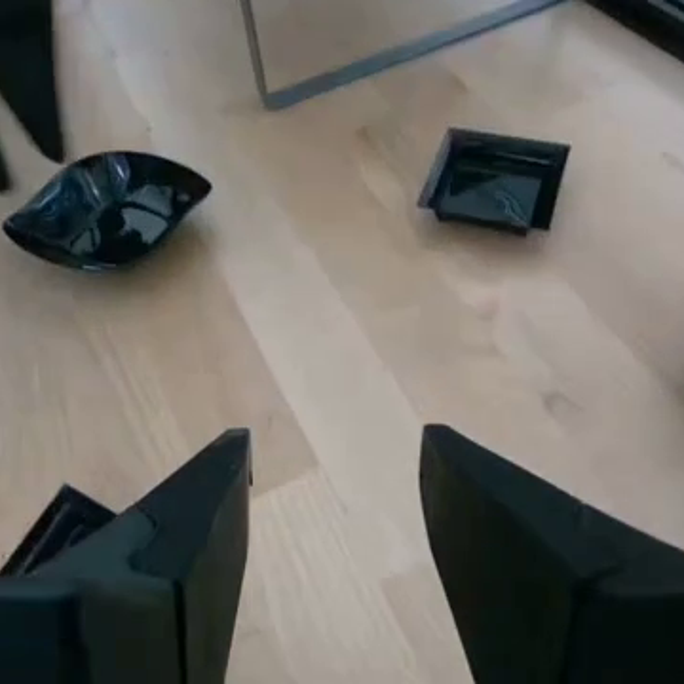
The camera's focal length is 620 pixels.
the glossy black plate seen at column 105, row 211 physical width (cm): 8.2
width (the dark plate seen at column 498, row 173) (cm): 6.2
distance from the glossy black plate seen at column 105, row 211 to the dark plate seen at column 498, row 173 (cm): 20.4
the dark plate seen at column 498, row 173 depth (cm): 31.5
